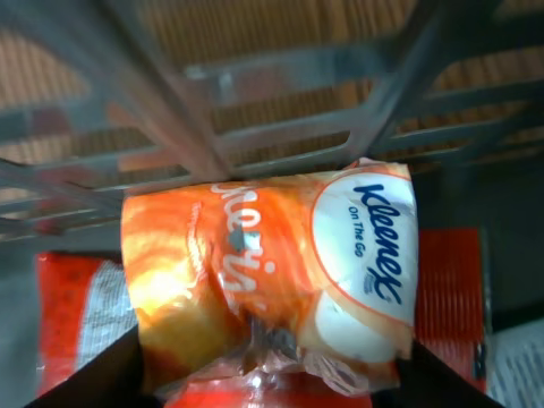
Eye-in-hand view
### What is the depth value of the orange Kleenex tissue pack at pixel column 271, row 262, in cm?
7.7cm

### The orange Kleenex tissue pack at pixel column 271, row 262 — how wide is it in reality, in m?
0.059m

